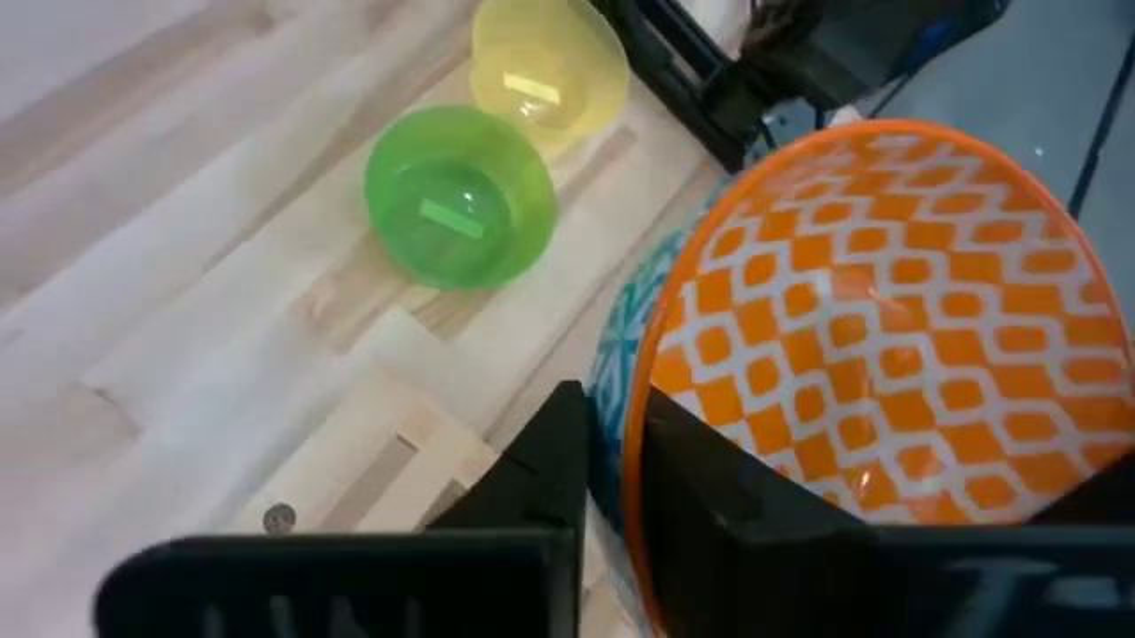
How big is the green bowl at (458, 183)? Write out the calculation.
Physical size ≈ 11.9 cm
Edge pixels: (366, 197), (554, 197)
Apparent size = 554 - 366 = 188 px
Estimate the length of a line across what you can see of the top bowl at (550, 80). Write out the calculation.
Physical size ≈ 11.5 cm
Edge pixels: (472, 75), (628, 75)
Apparent size = 628 - 472 = 156 px
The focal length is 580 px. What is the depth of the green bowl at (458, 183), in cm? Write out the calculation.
Distance from the camera = focal length · physical size / apparent size = 580 · 11.9 / 188 = 36.7 cm
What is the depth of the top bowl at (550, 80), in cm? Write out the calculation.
Distance from the camera = focal length · physical size / apparent size = 580 · 11.5 / 156 = 42.8 cm
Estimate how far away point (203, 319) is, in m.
0.323
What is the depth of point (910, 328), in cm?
14.0
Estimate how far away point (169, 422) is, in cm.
30.6
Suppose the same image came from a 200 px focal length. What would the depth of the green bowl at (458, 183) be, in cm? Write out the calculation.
Distance from the camera = focal length · physical size / apparent size = 200 · 11.9 / 188 = 12.7 cm
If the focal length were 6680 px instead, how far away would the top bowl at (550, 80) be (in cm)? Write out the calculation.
Distance from the camera = focal length · physical size / apparent size = 6680 · 11.5 / 156 = 492.4 cm
